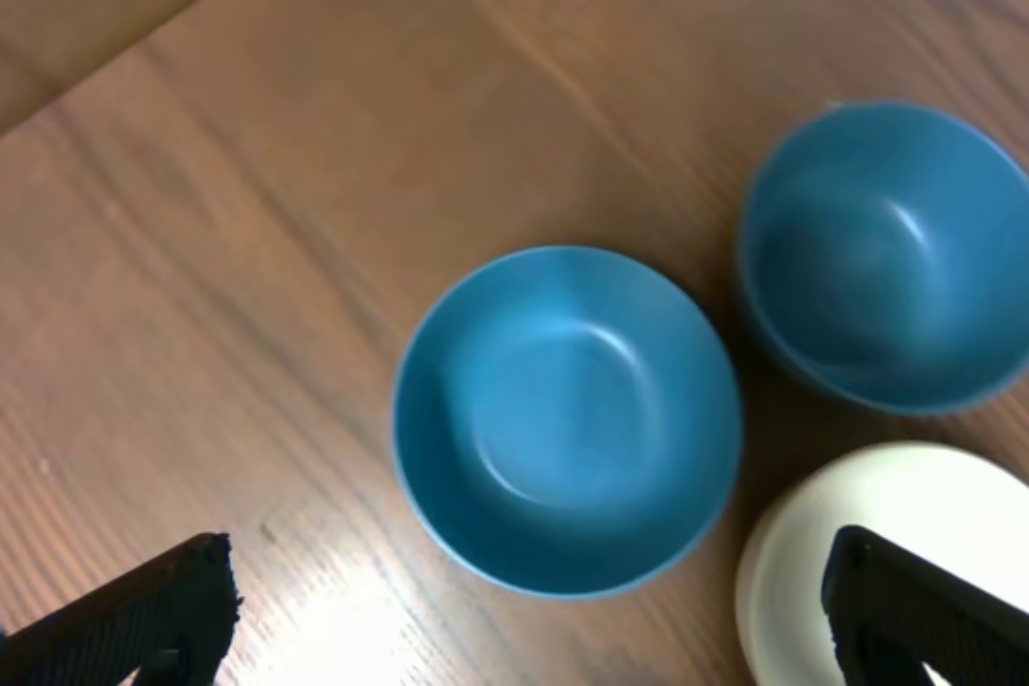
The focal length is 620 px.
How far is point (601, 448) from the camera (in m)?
0.355
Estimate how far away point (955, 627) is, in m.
0.068
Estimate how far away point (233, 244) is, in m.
0.375
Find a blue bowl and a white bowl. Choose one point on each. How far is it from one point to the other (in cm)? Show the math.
Blue bowl: at (570, 410), depth ≈ 35.9 cm
White bowl: at (921, 492), depth ≈ 32.3 cm
Offset in the image plane ≈ 18.6 cm
Depth offset = 35.9 - 32.3 = 3.6 cm
Straight-line distance = √(offset in the image plane² + depth offset²) = √(18.6² + 3.6²) = 18.9 cm
